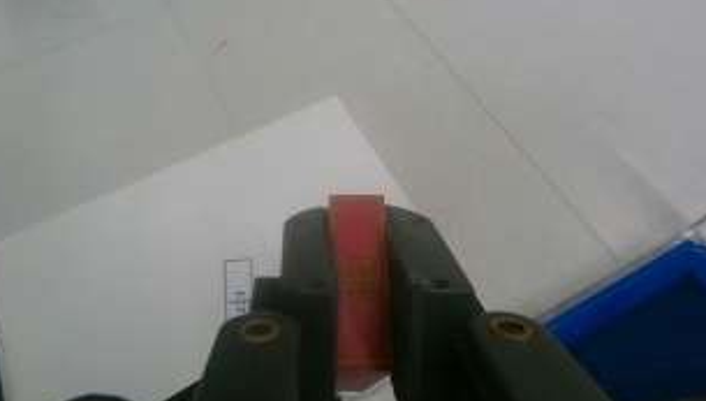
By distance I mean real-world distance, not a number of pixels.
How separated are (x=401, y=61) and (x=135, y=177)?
0.391 feet

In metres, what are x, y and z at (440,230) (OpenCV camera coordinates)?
(0.030, 0.011, 0.178)

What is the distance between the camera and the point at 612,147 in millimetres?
197

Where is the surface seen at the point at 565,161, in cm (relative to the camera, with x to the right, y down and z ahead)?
(7.8, -1.4, 19.4)

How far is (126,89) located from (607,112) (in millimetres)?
197

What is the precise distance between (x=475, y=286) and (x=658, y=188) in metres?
0.08

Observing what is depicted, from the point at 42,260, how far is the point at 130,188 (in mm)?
40

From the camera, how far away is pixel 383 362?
88 millimetres

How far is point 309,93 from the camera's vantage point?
20.9cm

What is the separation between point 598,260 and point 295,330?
13.7 cm

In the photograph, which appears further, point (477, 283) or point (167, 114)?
point (167, 114)

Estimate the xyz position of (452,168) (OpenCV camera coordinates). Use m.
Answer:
(0.036, -0.012, 0.192)

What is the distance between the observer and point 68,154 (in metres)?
0.19

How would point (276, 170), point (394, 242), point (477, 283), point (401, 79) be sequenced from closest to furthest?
point (394, 242) < point (477, 283) < point (276, 170) < point (401, 79)

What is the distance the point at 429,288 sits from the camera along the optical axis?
7.7cm

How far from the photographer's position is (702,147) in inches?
7.80

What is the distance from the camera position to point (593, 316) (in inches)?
5.82

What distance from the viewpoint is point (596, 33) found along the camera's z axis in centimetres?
22.7

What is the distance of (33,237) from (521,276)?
0.17 metres

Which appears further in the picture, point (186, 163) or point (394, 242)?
point (186, 163)

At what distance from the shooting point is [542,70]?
0.711 feet

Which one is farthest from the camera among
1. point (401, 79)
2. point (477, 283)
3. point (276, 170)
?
point (401, 79)

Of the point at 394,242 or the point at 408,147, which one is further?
the point at 408,147
